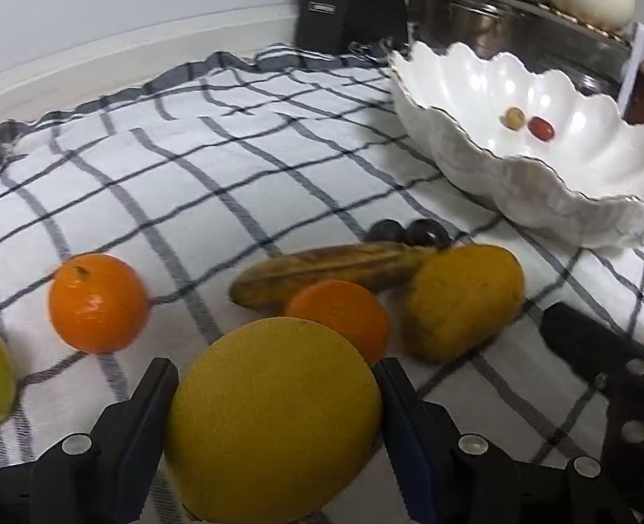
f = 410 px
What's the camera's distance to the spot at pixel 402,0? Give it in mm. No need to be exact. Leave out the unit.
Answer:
503
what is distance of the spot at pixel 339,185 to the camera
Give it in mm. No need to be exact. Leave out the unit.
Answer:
282
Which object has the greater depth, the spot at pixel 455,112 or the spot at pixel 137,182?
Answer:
spot at pixel 455,112
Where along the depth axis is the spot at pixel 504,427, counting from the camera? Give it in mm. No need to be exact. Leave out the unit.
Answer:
162
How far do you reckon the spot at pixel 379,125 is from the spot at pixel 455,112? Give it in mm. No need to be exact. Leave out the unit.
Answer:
81
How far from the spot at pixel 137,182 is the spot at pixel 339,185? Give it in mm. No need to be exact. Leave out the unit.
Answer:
144
